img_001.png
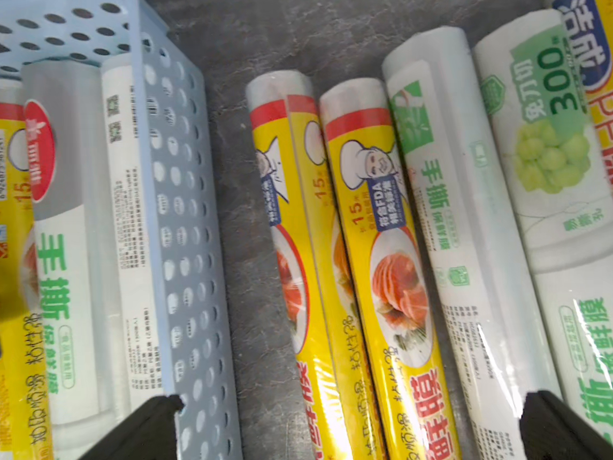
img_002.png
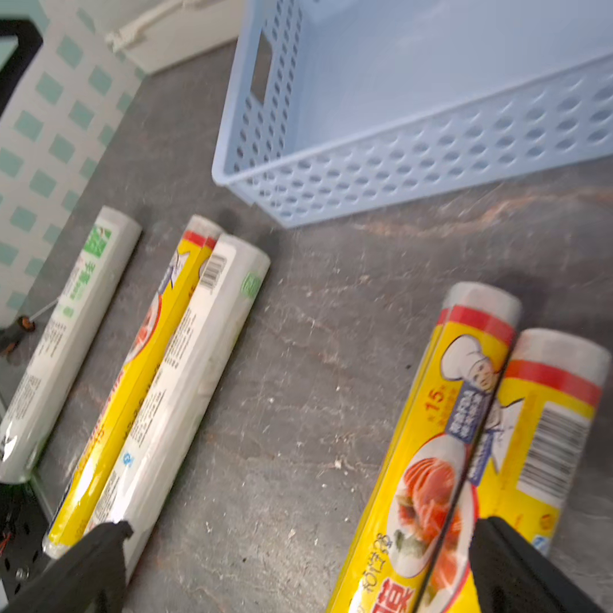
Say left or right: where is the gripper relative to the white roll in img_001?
left
